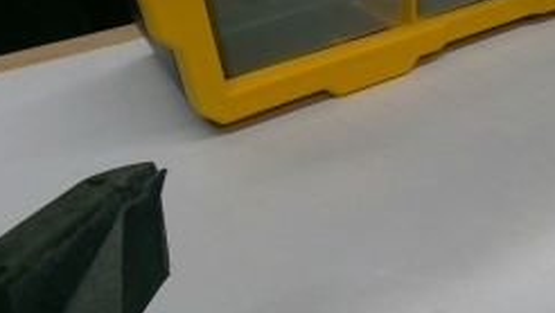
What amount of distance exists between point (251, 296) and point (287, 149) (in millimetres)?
90

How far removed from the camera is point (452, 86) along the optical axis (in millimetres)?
271

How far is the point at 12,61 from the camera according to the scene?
40.3 centimetres

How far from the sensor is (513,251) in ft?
0.548

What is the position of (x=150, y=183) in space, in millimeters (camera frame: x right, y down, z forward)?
(-22, 5, 90)

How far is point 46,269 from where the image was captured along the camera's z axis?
0.066 m

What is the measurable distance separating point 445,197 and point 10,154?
0.741ft

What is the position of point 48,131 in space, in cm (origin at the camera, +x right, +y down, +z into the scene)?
(-12.6, -1.4, 29.6)

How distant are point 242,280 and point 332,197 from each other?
0.054 metres

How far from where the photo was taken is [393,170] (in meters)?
0.218

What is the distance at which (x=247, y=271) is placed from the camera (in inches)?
7.25

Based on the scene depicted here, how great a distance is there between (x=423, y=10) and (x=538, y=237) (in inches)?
6.56

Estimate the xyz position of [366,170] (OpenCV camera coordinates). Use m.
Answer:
(0.041, 0.006, 0.221)

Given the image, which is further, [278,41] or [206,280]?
[278,41]

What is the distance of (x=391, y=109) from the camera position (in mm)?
261

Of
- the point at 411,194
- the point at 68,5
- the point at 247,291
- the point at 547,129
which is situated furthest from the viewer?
the point at 68,5

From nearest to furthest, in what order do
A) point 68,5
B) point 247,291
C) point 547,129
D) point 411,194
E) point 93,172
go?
point 247,291 < point 411,194 < point 547,129 < point 93,172 < point 68,5

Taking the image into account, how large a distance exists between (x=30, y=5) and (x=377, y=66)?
1502mm

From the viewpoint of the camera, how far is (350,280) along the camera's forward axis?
0.171 m

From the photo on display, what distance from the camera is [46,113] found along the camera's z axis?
316mm

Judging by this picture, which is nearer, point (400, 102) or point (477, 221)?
point (477, 221)

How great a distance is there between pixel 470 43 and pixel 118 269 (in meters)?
0.293

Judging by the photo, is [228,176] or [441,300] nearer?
[441,300]
